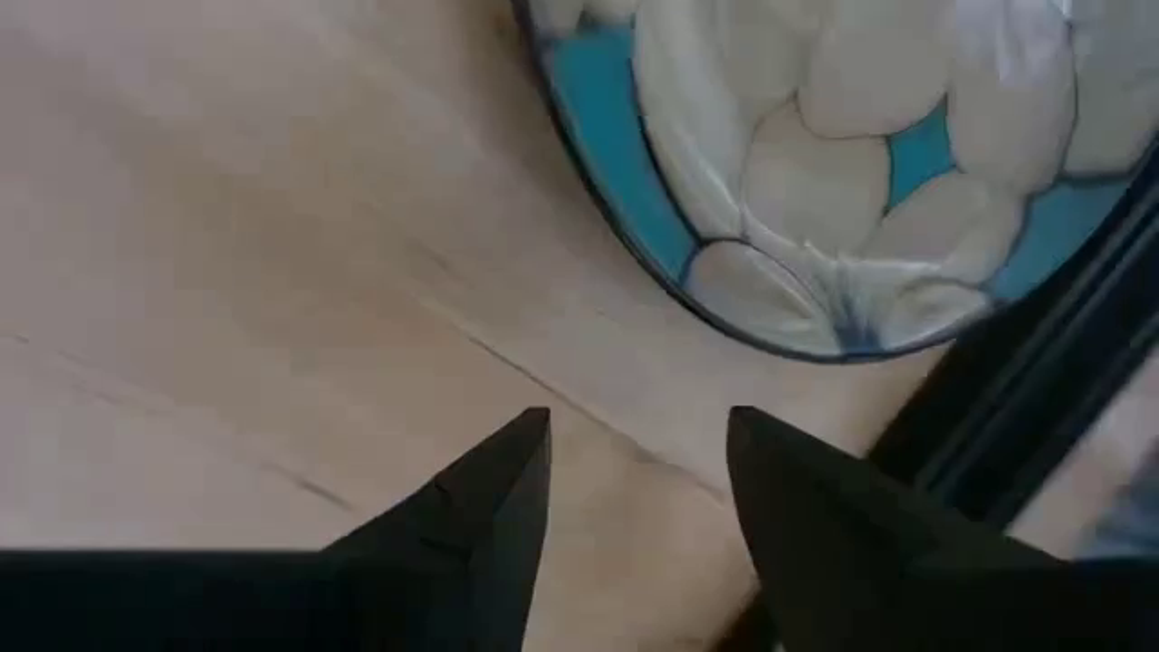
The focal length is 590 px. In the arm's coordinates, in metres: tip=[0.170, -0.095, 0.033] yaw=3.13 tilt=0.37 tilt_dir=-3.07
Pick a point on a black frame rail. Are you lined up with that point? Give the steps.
Black frame rail: pixel (1042, 363)
Where the gripper would land: (561, 350)
Offset right in the image ≈ 0.205 m
Offset up in the image ≈ -0.036 m
Image right, in the arm's axes = (cos(yaw), sin(yaw)) = (cos(3.13), sin(3.13)) = (-1.000, 0.012)
Image up, in the arm's axes = (-sin(yaw), cos(yaw)) = (-0.012, -1.000)
Move = offset right · image right + offset up · image up = 0.205 · (-1.000, 0.012) + (-0.036) · (-0.012, -1.000) = (-0.205, 0.038) m
New position = tip + move = (0.170, -0.095) + (-0.205, 0.038) = (-0.035, -0.057) m
Distance to move = √((-0.205)² + 0.038²) = 0.208 m
Lined up (within 0.02 m)? 0.208 ≥ 0.02, so no
